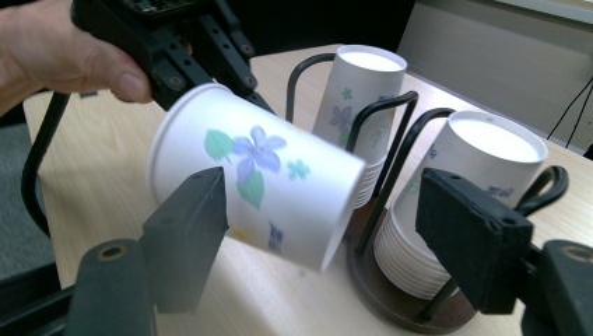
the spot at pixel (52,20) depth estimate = 6.2 in
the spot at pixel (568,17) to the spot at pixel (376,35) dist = 26.7 in
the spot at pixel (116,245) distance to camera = 2.5 in
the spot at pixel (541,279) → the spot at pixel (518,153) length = 5.0 in
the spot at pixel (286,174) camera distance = 4.7 in
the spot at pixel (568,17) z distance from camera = 43.7 in
